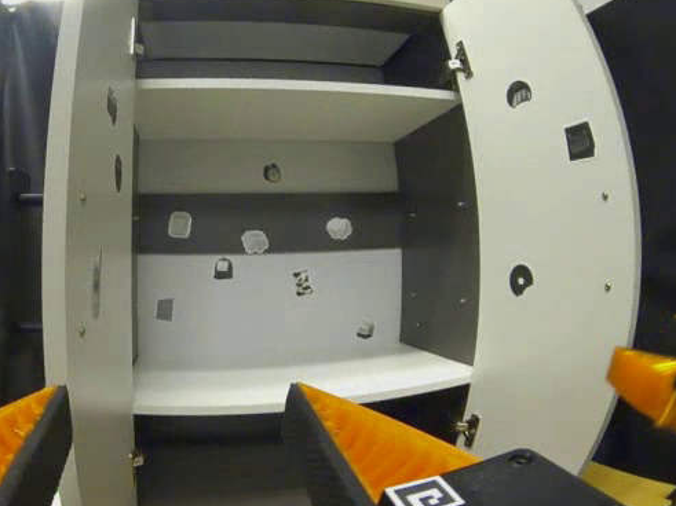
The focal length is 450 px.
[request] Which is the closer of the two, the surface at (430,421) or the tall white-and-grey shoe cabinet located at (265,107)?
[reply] the tall white-and-grey shoe cabinet located at (265,107)
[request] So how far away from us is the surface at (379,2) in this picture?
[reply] 23.4 inches
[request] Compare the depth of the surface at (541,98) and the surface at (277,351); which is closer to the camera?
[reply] the surface at (541,98)
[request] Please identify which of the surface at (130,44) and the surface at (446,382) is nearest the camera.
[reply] the surface at (130,44)
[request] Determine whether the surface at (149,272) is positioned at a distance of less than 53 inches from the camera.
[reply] yep
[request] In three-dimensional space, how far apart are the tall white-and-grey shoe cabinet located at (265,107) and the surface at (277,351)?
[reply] 19.1 inches
